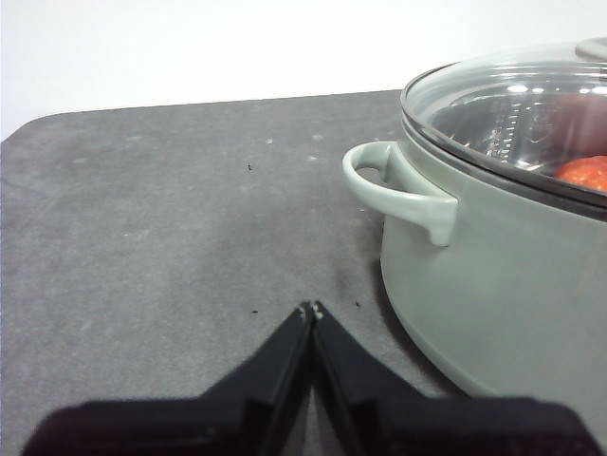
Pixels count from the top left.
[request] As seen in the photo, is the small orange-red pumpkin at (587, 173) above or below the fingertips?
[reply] Above.
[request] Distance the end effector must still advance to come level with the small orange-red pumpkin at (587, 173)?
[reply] Approximately 0.144m.
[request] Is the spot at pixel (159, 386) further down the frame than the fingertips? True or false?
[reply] True.
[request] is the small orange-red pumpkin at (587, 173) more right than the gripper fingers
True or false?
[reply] True.
